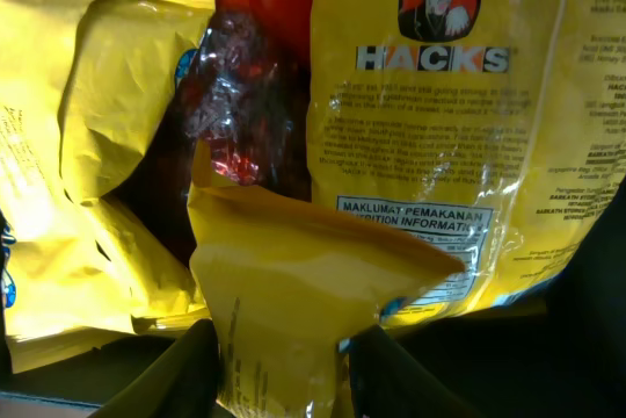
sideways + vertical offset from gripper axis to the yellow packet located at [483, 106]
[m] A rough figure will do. Go 0.05 metres to the right and 0.06 metres up.
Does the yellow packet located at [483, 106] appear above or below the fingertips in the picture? The yellow packet located at [483, 106] appears above the fingertips in the picture.
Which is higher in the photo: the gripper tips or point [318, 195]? In the photo, point [318, 195] appears higher than the gripper tips.
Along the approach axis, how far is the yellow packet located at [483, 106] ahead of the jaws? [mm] 19 millimetres from the fingertips.
